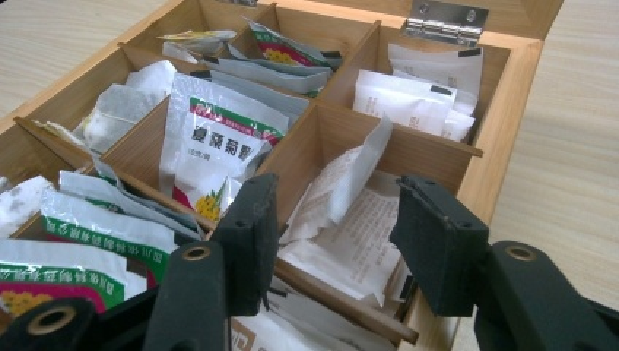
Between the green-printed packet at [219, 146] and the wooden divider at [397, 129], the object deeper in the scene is the green-printed packet.
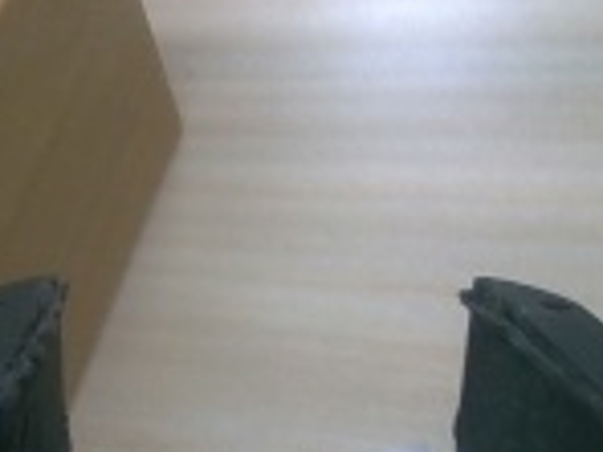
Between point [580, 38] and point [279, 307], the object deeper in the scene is point [580, 38].
